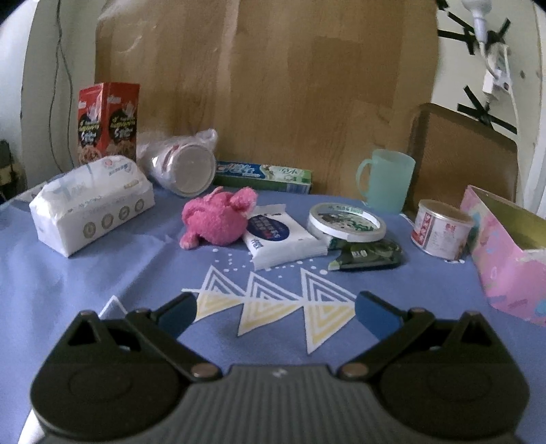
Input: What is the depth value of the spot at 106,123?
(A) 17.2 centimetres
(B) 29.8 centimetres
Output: B
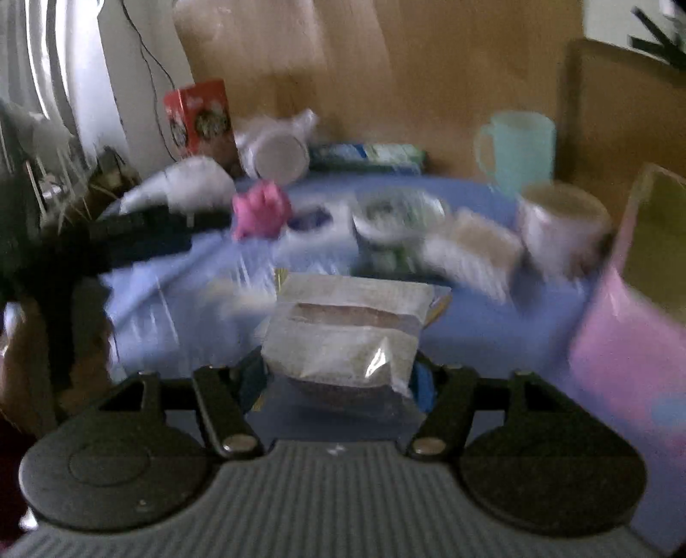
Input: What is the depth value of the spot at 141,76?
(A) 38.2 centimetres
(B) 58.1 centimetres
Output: B
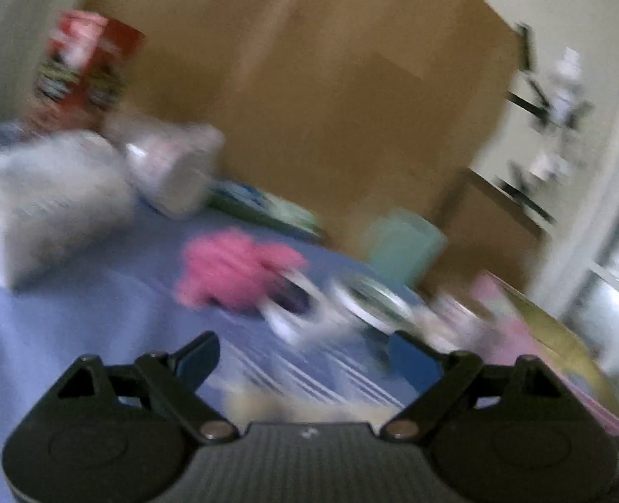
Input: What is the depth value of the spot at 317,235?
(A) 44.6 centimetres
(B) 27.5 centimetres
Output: A
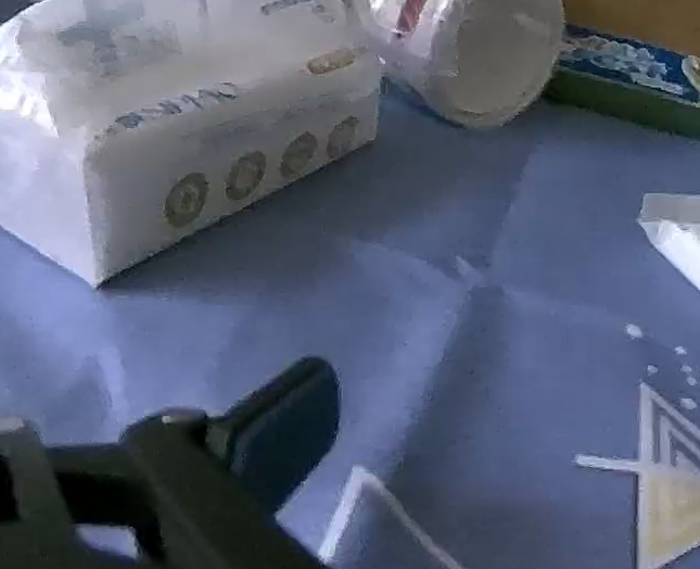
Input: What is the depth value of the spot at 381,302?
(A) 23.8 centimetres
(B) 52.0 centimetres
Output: A
